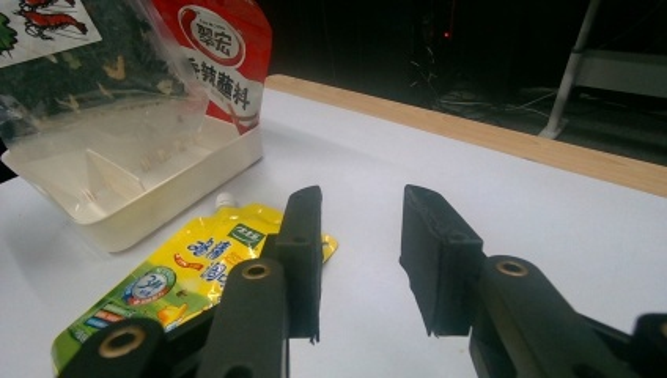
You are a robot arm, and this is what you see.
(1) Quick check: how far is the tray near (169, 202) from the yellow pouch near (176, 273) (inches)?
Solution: ~3.6 inches.
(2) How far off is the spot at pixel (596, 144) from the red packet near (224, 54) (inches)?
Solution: ~65.2 inches.
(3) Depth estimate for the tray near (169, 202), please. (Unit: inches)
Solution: ~13.9 inches.
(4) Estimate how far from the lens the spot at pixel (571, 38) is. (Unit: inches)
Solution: ~64.9 inches.
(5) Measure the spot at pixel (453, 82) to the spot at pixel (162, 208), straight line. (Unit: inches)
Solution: ~75.3 inches.
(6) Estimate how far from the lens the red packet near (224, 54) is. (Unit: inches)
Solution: ~14.6 inches.
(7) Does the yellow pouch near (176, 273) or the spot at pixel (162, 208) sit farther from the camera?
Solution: The spot at pixel (162, 208).
